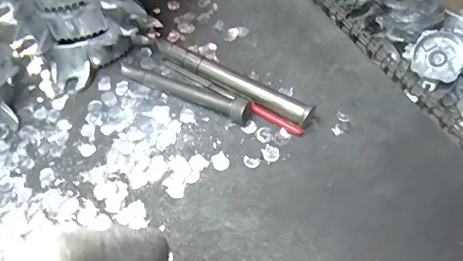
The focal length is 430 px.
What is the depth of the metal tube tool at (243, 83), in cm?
44.1
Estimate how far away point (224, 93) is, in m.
0.438
